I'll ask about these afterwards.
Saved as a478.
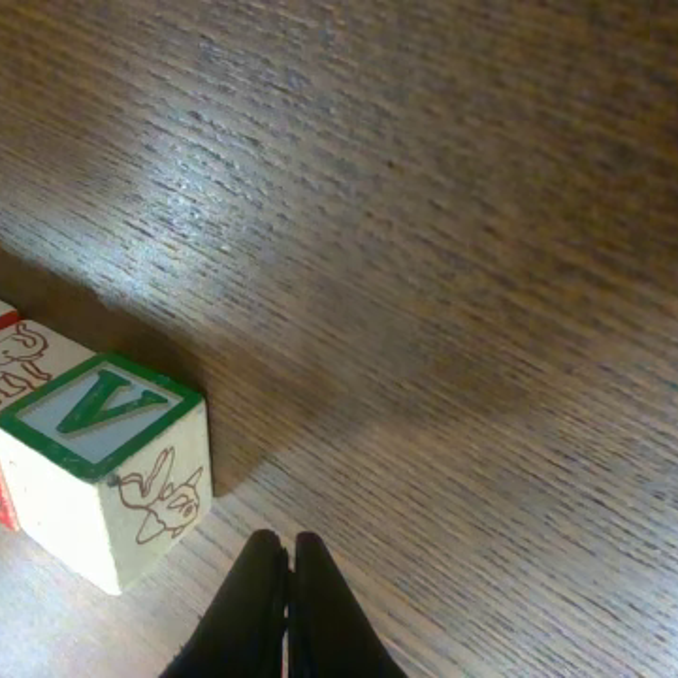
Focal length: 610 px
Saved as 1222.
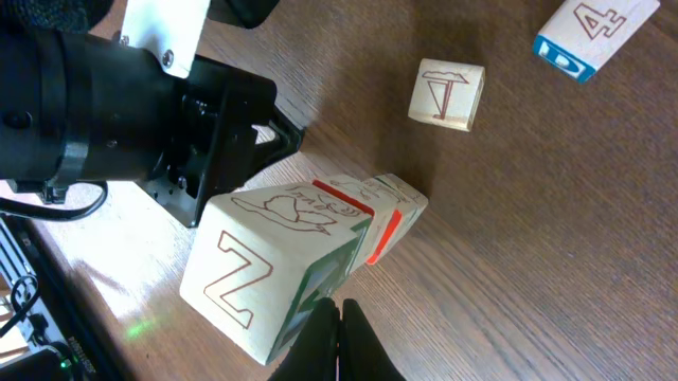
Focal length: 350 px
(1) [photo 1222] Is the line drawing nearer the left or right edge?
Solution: left
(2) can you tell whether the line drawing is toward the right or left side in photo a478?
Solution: left
